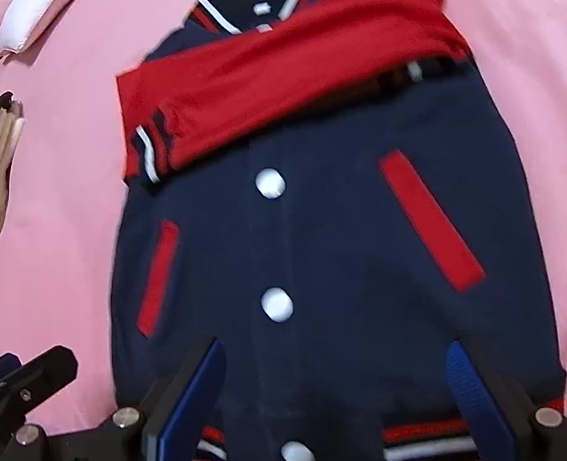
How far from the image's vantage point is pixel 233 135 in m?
0.262

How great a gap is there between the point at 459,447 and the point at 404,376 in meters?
0.055

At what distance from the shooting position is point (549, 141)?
0.175 metres

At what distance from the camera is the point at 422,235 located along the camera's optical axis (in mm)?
188

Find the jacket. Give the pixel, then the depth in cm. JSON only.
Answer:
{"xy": [330, 214], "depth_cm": 21.7}

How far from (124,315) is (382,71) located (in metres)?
0.262

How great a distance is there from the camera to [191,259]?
0.257 m

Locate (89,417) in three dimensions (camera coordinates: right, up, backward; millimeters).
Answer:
(-200, -181, -304)

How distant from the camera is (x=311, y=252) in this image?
0.708 feet

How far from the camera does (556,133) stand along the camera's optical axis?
0.174m

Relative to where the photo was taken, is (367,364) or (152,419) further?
(367,364)

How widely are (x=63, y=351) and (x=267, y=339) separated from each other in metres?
0.117

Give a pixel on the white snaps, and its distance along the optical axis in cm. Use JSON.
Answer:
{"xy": [271, 182], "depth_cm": 24.2}

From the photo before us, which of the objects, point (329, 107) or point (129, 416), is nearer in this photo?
point (129, 416)

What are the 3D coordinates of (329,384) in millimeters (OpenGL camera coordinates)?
(24, -85, -194)

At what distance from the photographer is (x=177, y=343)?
9.70 inches

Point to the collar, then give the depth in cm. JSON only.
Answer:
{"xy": [268, 0], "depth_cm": 31.5}

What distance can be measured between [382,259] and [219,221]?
4.55 inches

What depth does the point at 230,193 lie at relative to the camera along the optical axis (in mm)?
256

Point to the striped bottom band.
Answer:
(427, 438)

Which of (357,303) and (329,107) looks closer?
(357,303)
